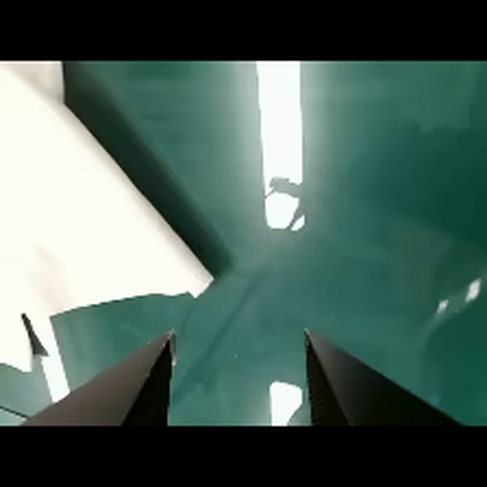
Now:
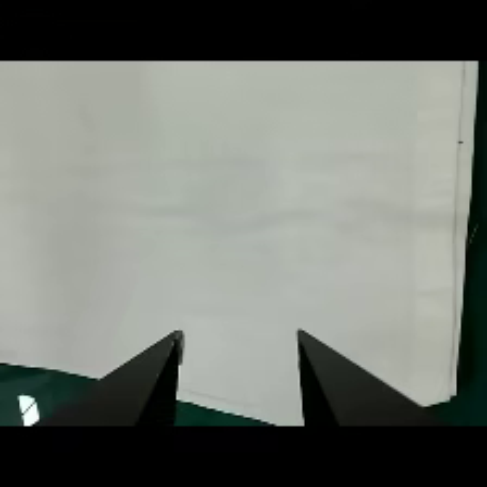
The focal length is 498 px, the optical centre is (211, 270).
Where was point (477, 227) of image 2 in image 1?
out of view
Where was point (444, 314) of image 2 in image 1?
out of view
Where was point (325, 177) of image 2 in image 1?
out of view
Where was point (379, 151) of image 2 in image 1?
out of view
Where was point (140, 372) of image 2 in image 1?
on the gripper
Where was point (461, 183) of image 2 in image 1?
out of view
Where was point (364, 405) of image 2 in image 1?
on the gripper
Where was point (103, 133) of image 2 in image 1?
out of view
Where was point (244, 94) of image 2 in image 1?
out of view
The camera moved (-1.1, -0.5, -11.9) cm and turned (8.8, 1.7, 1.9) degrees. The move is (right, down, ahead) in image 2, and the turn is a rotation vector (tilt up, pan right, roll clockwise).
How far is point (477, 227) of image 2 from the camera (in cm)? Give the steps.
Same point in image 1: out of view, so can't triangulate
Estimated depth ≈ 28.9 cm
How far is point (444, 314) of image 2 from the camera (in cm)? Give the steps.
Same point in image 1: out of view, so can't triangulate
Estimated depth ≈ 30.5 cm
